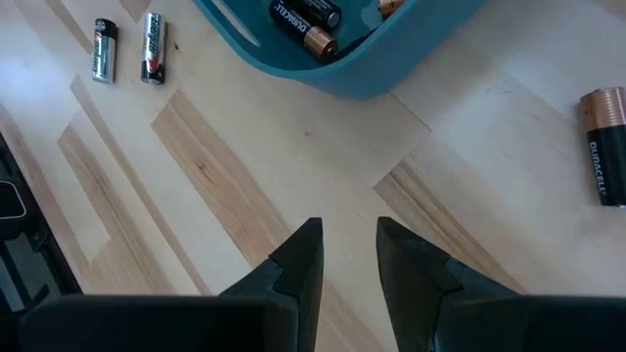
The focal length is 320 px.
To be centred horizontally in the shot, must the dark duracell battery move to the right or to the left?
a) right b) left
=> b
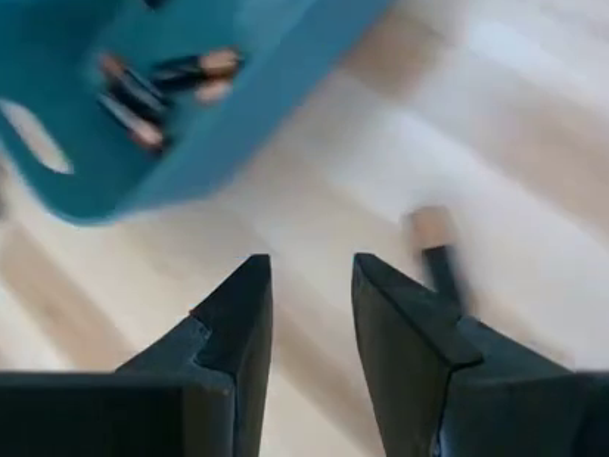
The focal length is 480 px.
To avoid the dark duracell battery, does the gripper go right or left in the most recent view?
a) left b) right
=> b
